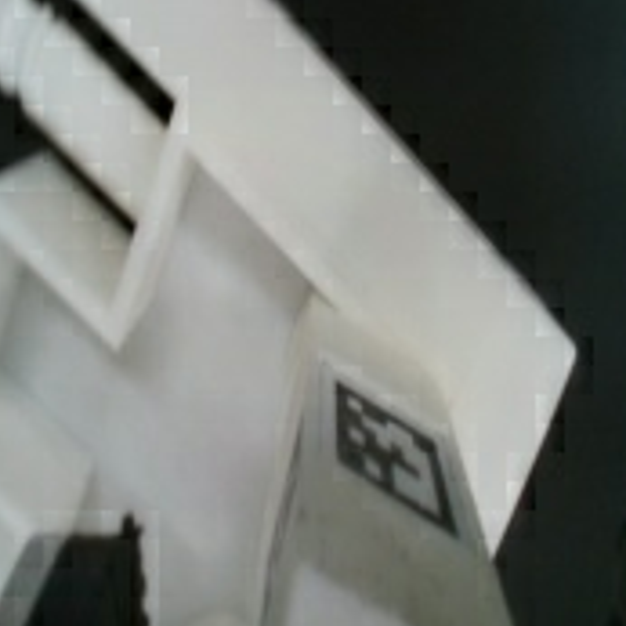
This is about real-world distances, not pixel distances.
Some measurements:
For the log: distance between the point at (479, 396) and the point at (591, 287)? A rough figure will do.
Estimated: 0.05 metres.
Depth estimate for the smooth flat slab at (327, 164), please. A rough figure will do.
Close to 0.12 metres.
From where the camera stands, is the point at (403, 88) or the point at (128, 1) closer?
Looks like the point at (128, 1).
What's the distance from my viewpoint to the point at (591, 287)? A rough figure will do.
Roughly 0.16 metres from the viewpoint.
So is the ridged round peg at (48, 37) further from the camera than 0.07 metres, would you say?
Yes.
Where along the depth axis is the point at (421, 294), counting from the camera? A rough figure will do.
0.13 metres or so.
